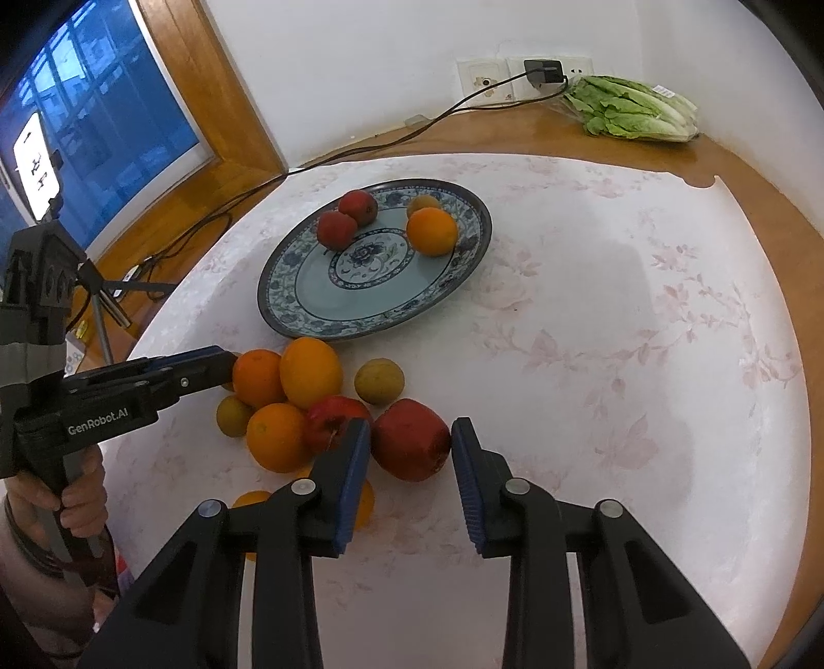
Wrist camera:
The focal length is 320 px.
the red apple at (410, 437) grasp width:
31 millimetres
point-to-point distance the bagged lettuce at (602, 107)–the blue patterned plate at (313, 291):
443 millimetres
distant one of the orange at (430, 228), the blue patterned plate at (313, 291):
the blue patterned plate
